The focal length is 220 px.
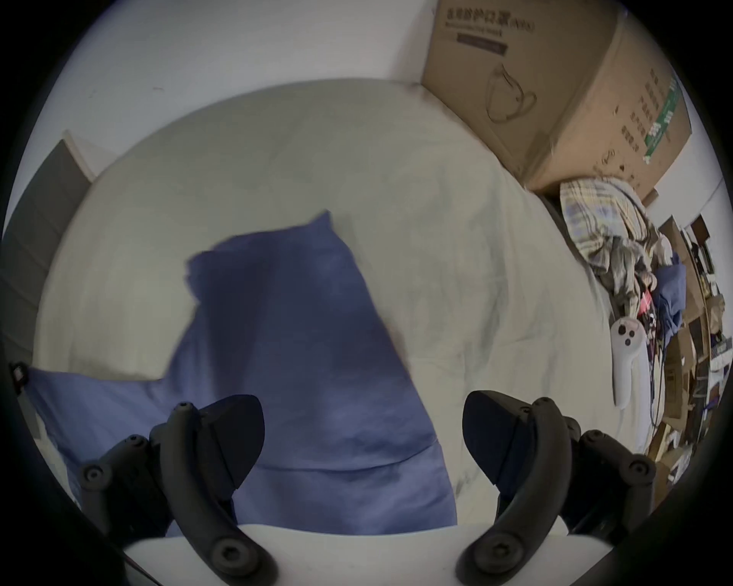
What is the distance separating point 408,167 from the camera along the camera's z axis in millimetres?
244

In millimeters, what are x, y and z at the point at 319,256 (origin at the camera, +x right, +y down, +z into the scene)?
(-41, -32, 181)

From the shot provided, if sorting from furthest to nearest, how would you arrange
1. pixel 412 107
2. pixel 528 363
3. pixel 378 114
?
pixel 412 107
pixel 378 114
pixel 528 363

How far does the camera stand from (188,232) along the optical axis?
18.4 centimetres

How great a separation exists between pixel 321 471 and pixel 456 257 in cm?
21.1

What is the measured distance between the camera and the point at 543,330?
0.553 feet

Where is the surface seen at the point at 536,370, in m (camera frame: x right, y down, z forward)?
(0.158, 0.071, 0.153)

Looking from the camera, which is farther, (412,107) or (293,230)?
(412,107)

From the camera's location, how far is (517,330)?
6.57 inches

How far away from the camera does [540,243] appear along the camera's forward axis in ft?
0.71

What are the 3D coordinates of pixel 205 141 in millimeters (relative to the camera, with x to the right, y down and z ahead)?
(-312, -295, 272)

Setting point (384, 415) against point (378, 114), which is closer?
point (384, 415)

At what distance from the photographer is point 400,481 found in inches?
4.56

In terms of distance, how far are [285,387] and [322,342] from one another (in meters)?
0.04

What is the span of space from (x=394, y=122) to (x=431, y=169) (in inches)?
6.13

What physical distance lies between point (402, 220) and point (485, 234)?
0.09 meters

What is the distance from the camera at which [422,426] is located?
0.13 m

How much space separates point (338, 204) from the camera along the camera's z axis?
0.679 feet

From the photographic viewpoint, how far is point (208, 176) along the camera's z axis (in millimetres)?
223

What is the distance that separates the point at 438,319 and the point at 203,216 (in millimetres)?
269

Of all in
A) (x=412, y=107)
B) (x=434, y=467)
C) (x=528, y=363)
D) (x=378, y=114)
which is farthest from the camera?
(x=412, y=107)

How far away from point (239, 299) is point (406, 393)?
0.493 feet
